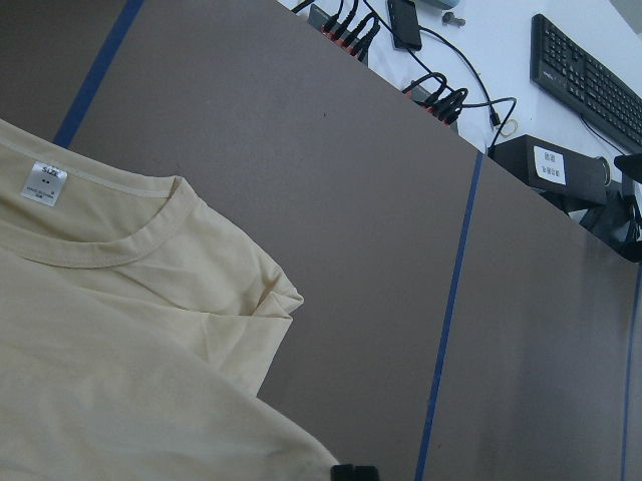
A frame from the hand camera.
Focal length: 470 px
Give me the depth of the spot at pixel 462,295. 0.527 m
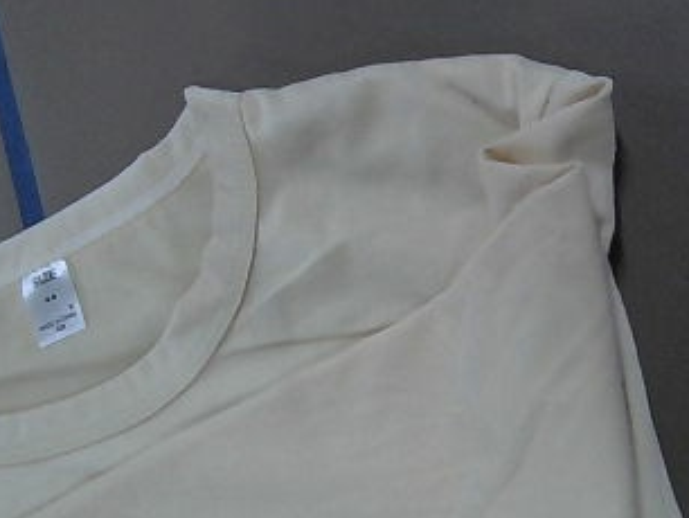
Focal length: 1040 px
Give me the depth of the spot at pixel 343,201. 0.313 m
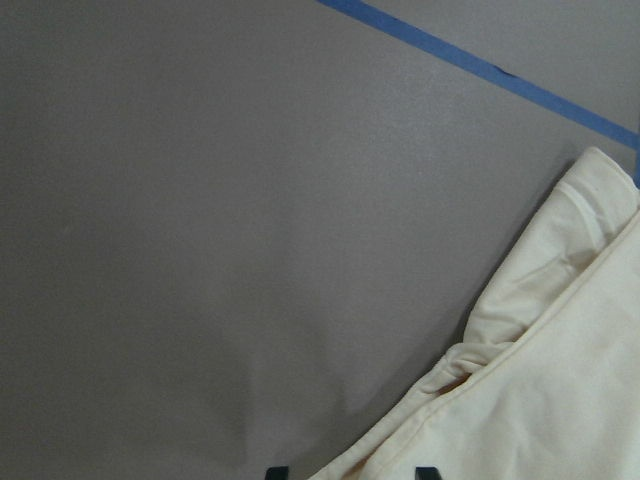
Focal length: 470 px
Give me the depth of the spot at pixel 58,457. 0.155 m
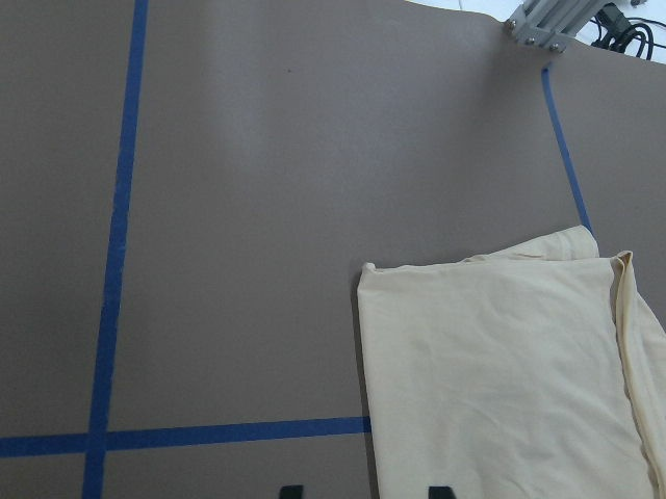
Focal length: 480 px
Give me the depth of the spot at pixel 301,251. 0.348 m
